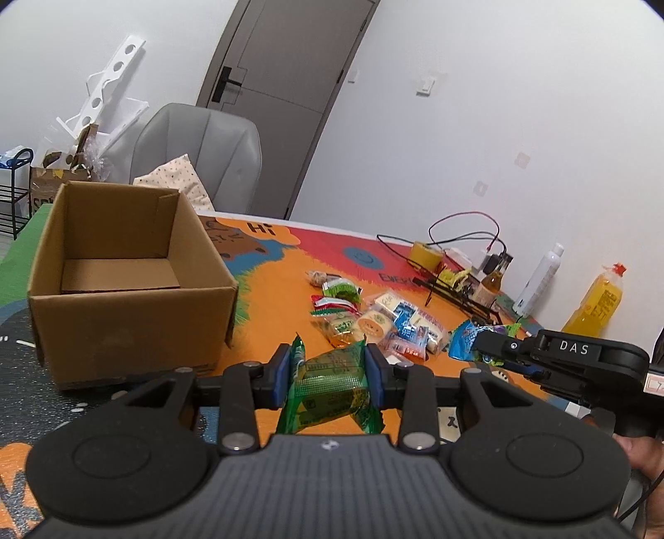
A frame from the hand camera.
Input: What is the direct line distance between the surface at [351, 50] and the surface at [264, 228], in metres?
Output: 1.893
Input: What distance separates the surface at [351, 50] from the camera, in metres?
Output: 1.736
Input: Could you work out the distance between the surface at [267, 291] and the surface at [241, 188], in metres?
Output: 0.735
Input: the depth at the surface at [550, 289], in metres?
Output: 0.793
Input: Tell me if the surface at [144, 247] is farther away than the surface at [410, 260]. Answer yes or no.
Output: No.
Input: Tell me how far into the scene the surface at [267, 291] sits, measured from the camera. I need it in metres.
Output: 0.418
Input: Which is farther out, the surface at [241, 188] or the surface at [264, 228]?
Output: surface at [241, 188]
Input: Find the distance between the surface at [144, 247] and the surface at [410, 260]. I need it in metres.
Output: 0.584
